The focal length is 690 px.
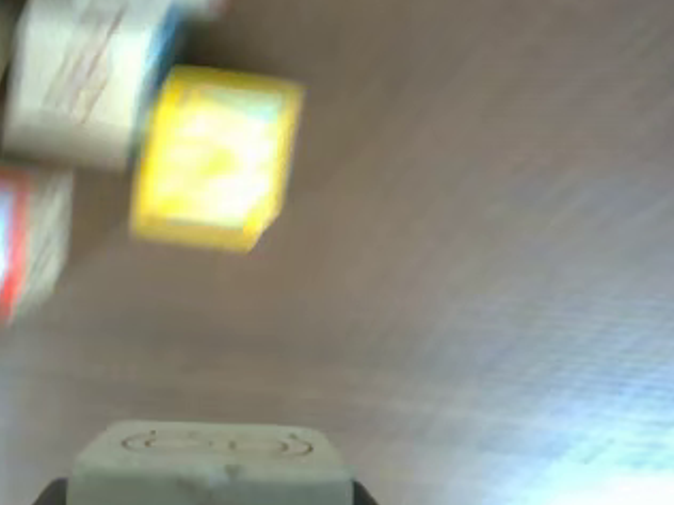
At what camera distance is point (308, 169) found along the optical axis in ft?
0.618

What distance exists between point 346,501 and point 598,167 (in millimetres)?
141

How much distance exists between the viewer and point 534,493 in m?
0.207

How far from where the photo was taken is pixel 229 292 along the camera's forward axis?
0.635 ft

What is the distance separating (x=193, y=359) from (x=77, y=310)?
37 millimetres

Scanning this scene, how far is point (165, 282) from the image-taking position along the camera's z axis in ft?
0.631

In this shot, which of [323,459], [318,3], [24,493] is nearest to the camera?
[323,459]

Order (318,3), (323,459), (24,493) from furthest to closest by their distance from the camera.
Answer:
(24,493)
(318,3)
(323,459)

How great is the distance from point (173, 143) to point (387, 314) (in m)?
0.077

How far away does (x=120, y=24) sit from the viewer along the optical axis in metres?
0.150

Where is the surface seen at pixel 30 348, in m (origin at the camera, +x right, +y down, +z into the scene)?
(-0.091, 0.029, 0.194)

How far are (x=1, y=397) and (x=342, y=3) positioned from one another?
151 millimetres

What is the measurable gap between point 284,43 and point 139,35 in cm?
4.4

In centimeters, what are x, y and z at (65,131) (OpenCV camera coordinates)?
(-6.3, -2.9, 15.4)

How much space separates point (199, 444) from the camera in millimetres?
81

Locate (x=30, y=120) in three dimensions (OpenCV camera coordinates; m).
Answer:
(-0.072, -0.031, 0.153)

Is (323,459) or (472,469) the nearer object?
(323,459)

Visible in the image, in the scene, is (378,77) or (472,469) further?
(472,469)

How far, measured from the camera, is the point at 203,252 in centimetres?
19.1

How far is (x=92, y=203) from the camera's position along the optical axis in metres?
0.187

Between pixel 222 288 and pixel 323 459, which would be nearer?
pixel 323 459

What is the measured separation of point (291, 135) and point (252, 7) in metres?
0.035

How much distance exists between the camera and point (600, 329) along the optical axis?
0.652 feet
